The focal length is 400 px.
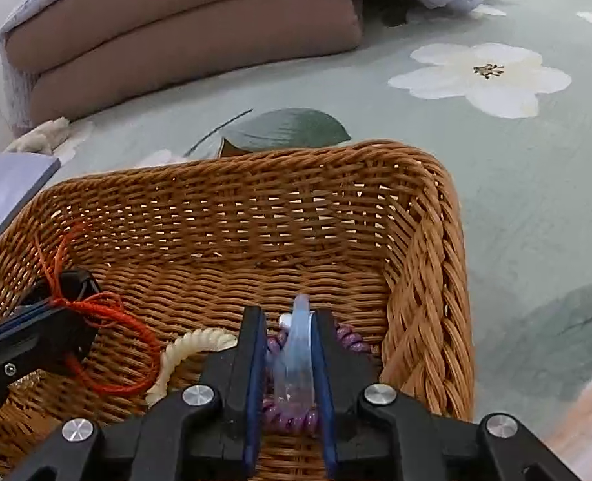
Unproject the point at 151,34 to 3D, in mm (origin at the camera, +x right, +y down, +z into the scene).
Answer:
(-213, -302, 501)

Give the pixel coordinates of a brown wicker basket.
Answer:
[425,240]

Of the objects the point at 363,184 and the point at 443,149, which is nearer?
the point at 363,184

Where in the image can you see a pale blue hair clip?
[297, 356]

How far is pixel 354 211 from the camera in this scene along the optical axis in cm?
20.0

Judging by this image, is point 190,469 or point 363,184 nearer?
point 190,469

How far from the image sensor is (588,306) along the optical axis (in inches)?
6.23

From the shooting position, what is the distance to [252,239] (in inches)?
8.82

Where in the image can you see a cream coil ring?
[186, 349]

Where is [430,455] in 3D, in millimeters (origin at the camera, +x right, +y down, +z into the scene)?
(25, 41, 64)

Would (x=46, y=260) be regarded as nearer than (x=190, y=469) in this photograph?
No

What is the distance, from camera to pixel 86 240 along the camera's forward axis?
10.40 inches

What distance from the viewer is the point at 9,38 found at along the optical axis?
49.9cm

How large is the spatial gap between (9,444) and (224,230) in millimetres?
171

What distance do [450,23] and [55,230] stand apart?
1.880 ft

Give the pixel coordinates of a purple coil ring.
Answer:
(289, 415)

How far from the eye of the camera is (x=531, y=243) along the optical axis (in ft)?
0.65

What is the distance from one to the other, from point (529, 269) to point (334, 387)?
153 mm

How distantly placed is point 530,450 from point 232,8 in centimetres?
56.5

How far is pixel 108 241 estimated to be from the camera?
25.9cm

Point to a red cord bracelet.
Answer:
(109, 336)

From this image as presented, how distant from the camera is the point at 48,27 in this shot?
486mm
